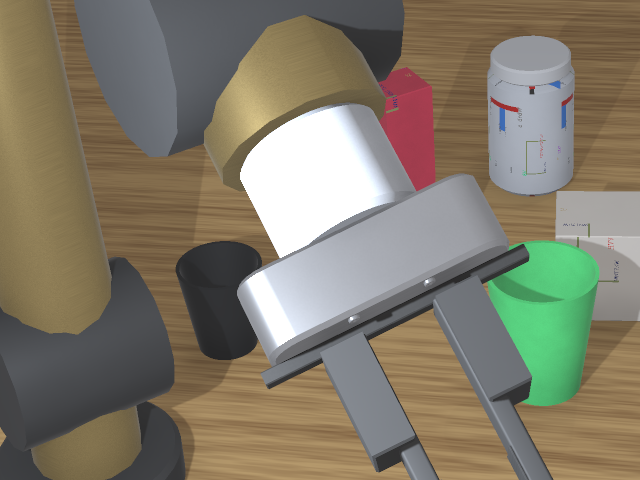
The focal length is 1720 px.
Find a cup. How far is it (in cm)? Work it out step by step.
Position in the image: (221, 305)
Opposite edges: (219, 241), (219, 359)
Apparent span = 359 - 241 = 118 px
Real span ~ 9.4 cm
Depth = focal length * real span / apparent span = 1720 * 9.4 / 118 = 137.0 cm
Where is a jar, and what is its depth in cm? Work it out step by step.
Position in the image: (531, 115)
Opposite edges: (530, 36), (530, 195)
Apparent span = 195 - 36 = 159 px
Real span ~ 14.0 cm
Depth = focal length * real span / apparent span = 1720 * 14.0 / 159 = 151.4 cm
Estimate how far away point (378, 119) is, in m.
0.753
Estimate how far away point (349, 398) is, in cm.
68.3
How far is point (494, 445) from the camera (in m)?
1.260
